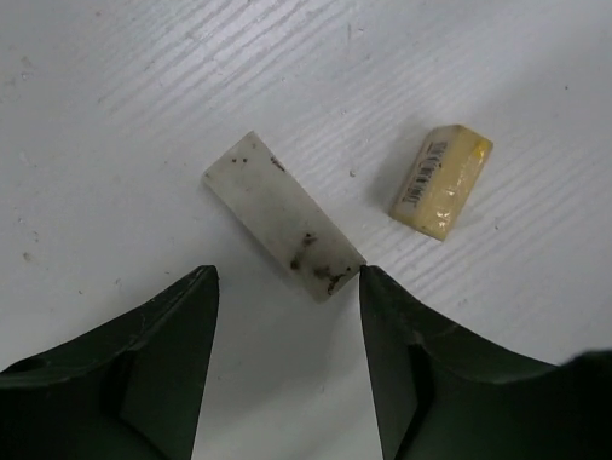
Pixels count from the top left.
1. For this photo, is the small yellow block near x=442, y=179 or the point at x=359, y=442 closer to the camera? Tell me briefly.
It looks like the small yellow block near x=442, y=179 is nearer.
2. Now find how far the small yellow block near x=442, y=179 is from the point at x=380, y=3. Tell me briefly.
Around 6.0 cm, point to point.
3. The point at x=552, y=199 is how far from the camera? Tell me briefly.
I'd estimate 16.5 cm.
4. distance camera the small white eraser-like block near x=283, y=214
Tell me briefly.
Estimated at 15.2 cm.
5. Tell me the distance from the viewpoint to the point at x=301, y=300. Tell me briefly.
Roughly 15.8 cm from the viewpoint.
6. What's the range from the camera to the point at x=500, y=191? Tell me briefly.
I'd say 16.2 cm.
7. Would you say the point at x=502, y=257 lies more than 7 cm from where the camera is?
Yes.
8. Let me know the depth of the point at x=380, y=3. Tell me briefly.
Close to 14.7 cm.
